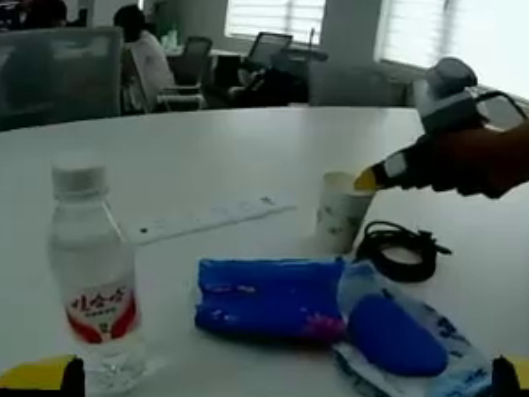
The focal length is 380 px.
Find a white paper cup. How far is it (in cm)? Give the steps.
Position in the image: (344, 206)
Endpoints: (318, 205), (361, 222)
Span in pixels = sqrt((361 - 318)**2 + (222 - 205)**2) = 46 px
Real span ~ 5.5 cm
Distance = focal length * real span / span in pixels = 380 * 5.5 / 46 = 45.4 cm
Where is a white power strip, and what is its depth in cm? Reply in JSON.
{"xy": [183, 224], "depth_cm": 45.1}
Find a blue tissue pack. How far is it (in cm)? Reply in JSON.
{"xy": [280, 300], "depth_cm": 32.2}
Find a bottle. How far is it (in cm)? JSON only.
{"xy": [87, 247], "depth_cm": 18.5}
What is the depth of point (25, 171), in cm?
52.7
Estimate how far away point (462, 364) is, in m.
0.286
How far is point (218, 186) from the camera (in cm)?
55.6
